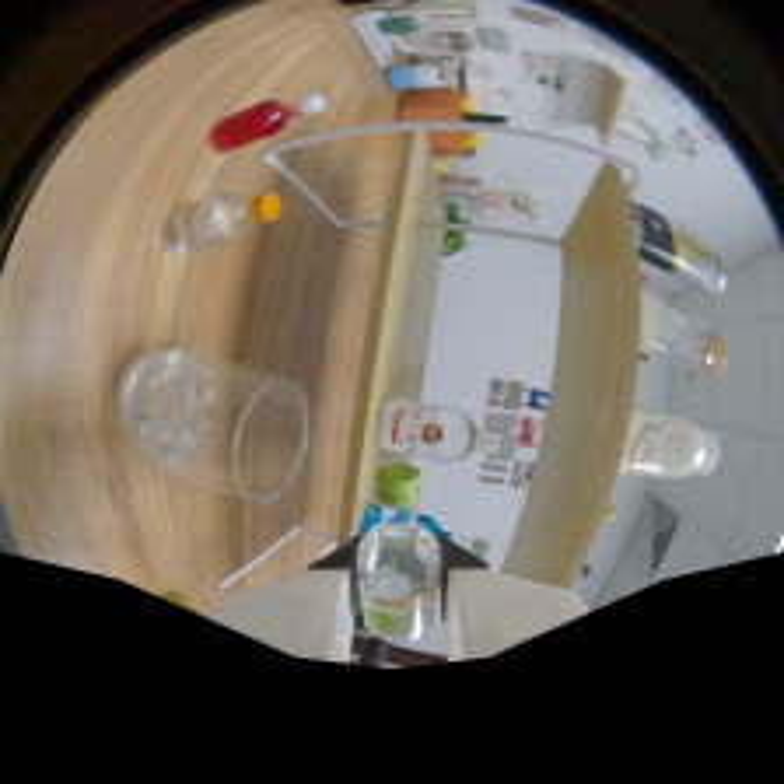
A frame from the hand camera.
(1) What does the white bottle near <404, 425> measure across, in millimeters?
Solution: 33 mm.
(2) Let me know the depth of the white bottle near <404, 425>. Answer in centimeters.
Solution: 20 cm.
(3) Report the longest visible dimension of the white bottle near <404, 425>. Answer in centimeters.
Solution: 6 cm.
